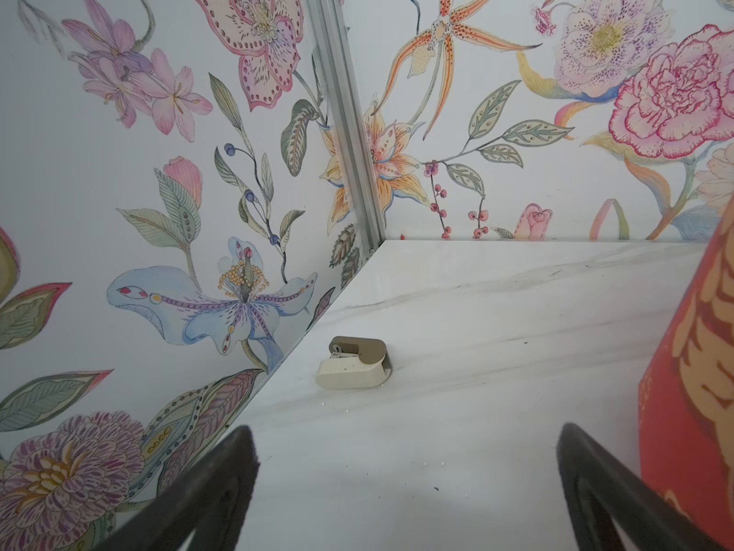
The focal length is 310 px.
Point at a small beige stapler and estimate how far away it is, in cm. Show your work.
Location: (358, 364)
Endpoints: (321, 363), (390, 363)
Size in pixels = 390 − 321 = 69 px
True size ≈ 6.3 cm
Distance from the camera = focal length × true size / size in pixels = 310 × 6.3 / 69 = 28.3 cm
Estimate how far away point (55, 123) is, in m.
0.213
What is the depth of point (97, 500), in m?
0.235
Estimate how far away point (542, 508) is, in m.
0.182
